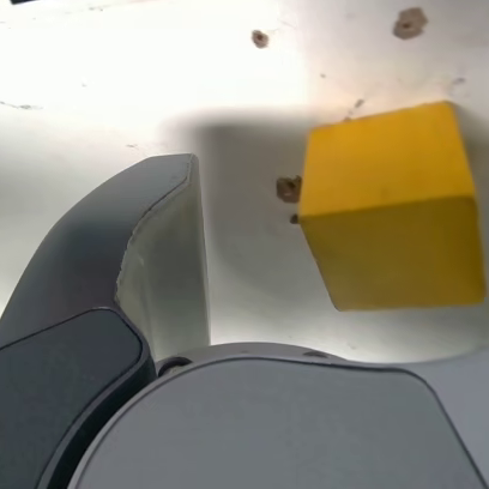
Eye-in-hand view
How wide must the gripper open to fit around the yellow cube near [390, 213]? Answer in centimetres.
about 3.7 cm
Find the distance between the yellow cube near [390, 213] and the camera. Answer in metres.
about 0.106 m
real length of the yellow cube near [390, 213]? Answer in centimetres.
about 5.3 cm
